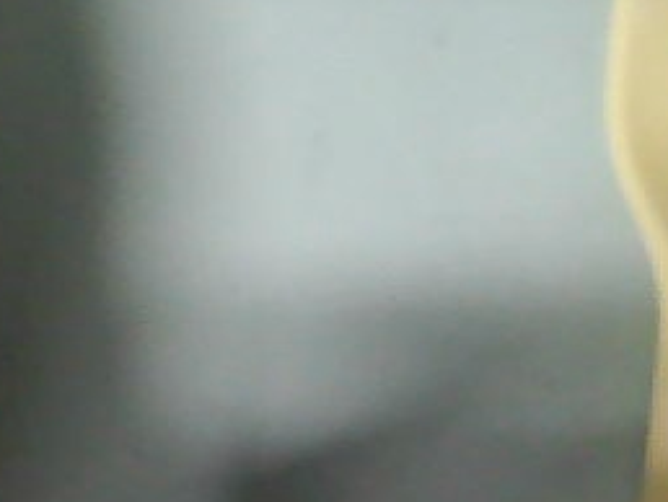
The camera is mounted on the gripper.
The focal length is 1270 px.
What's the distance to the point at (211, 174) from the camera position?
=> Its depth is about 129mm.
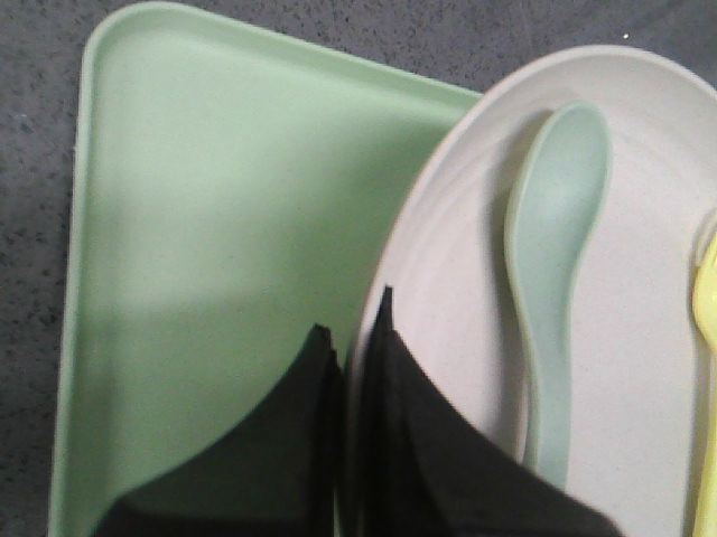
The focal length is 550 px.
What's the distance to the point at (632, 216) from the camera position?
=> Its depth is about 204mm.
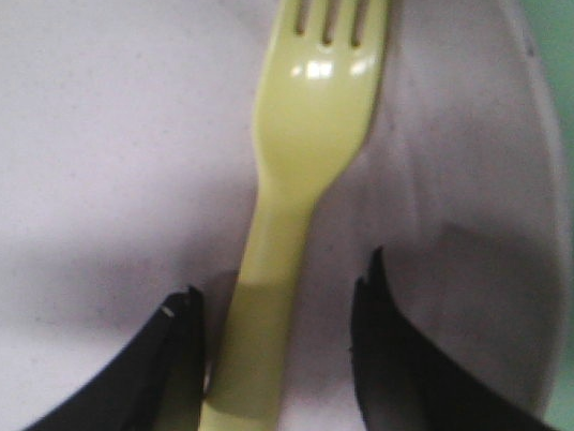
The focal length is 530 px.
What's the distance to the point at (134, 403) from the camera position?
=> Its depth is about 74mm.
